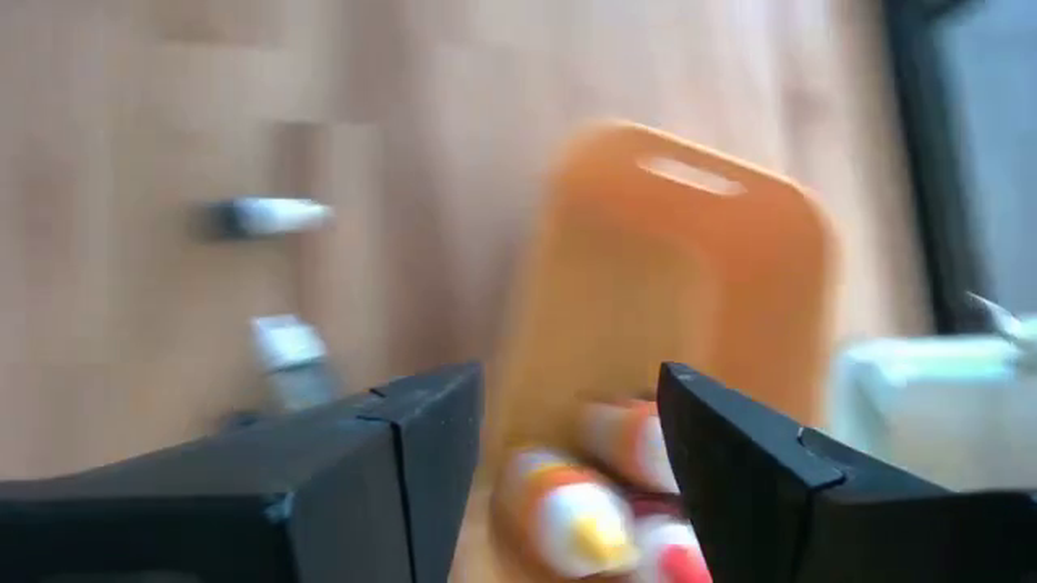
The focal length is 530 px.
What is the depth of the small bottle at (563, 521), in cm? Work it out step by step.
True size ≈ 3.5 cm
Endpoints: (533, 552), (603, 482)
Apparent size = √((603 − 533)² + (552 − 482)²) = 99 px
Distance = focal length × true size / apparent size = 530 × 3.5 / 99 = 18.7 cm
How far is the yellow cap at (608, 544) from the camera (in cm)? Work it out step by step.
True size ≈ 2.0 cm
Endpoints: (573, 534), (632, 551)
Apparent size = √((632 − 573)² + (551 − 534)²) = 61 px
Distance = focal length × true size / apparent size = 530 × 2.0 / 61 = 17.4 cm
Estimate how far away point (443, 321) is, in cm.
27.0
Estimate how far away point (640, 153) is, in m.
0.241
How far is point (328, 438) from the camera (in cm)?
6.0
